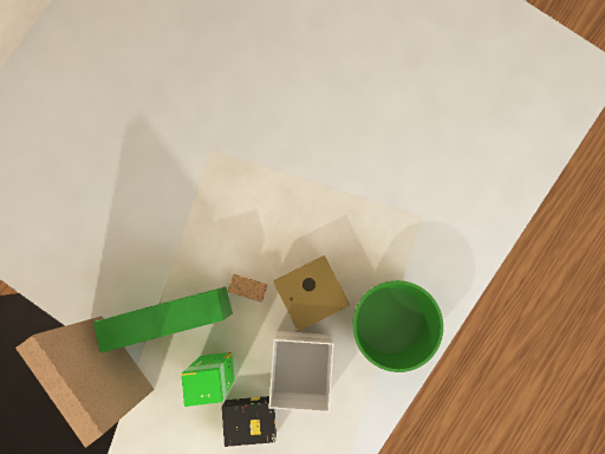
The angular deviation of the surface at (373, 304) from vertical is 89 degrees.
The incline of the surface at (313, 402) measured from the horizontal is 90 degrees.
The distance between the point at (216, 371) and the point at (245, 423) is 13.0 cm.
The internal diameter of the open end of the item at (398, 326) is 12.5 cm.
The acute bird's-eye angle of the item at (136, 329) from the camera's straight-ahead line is 77 degrees.
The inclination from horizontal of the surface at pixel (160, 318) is 0 degrees.
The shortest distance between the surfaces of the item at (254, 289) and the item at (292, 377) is 5.2 cm.
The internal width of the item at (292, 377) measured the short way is 8.3 cm.
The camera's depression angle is 86 degrees.
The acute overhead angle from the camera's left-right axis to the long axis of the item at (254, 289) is 17 degrees.
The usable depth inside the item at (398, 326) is 5.8 cm.
